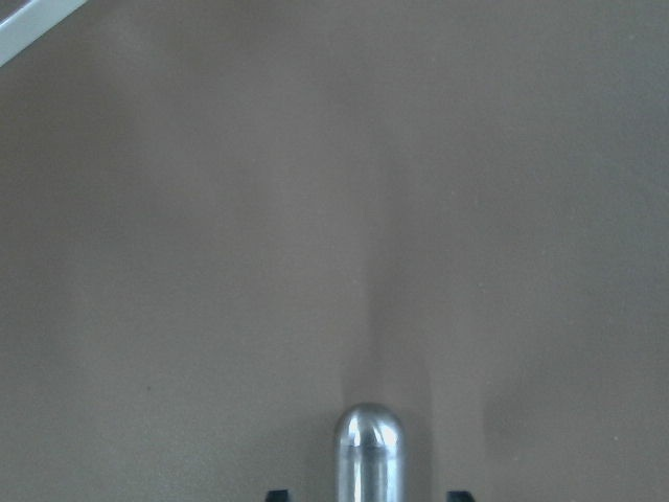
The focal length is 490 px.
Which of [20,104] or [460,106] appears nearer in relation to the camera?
[460,106]

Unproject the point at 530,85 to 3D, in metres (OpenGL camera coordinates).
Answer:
(0.076, 0.066, -0.190)

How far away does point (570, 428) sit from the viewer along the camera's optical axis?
0.20m

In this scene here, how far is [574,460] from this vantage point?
0.20 metres

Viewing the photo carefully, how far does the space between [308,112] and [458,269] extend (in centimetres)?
8.9

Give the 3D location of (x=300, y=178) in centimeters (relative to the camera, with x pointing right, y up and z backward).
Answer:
(-1.4, 3.1, -20.2)

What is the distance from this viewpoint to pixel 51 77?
0.21 m

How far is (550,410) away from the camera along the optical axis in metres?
0.20

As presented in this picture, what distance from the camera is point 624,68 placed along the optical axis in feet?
0.61

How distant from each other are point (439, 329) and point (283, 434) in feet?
0.26

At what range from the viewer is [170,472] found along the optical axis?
21.6 centimetres

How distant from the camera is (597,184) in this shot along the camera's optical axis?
189 millimetres

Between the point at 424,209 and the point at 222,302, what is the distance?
94 millimetres

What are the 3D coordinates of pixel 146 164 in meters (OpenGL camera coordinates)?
(-0.081, 0.038, -0.210)

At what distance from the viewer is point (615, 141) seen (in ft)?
0.61

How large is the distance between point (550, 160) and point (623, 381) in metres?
0.09

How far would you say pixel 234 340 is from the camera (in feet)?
0.69

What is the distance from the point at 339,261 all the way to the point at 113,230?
0.330ft

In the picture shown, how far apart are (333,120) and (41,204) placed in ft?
0.45

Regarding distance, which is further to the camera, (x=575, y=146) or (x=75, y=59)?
(x=75, y=59)

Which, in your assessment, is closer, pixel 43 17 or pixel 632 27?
pixel 632 27
